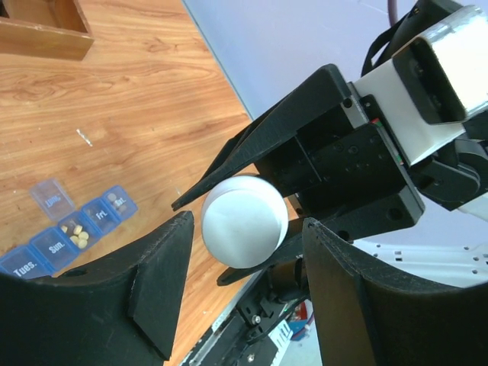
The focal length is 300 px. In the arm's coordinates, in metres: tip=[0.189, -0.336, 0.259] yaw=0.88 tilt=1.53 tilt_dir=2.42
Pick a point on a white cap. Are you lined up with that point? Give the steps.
White cap: at (245, 213)
Where the gripper would land if it went straight down: (247, 222)
Offset right in the picture ≈ -0.006 m
Offset up in the picture ≈ 0.001 m
Picture right, in the arm's axes = (cos(yaw), sin(yaw)) = (cos(0.88), sin(0.88)) = (0.637, 0.771)
Picture up, in the arm's axes = (-sin(yaw), cos(yaw)) = (-0.771, 0.637)
Move = offset right × picture right + offset up × picture up = -0.006 × (0.637, 0.771) + 0.001 × (-0.771, 0.637) = (-0.005, -0.004) m
Goal = tip + move = (0.189, -0.336) + (-0.005, -0.004) = (0.184, -0.340) m
Length of the move = √((-0.005)² + (-0.004)²) = 0.006 m
Lined up (within 0.02 m)? 0.006 < 0.02, so yes
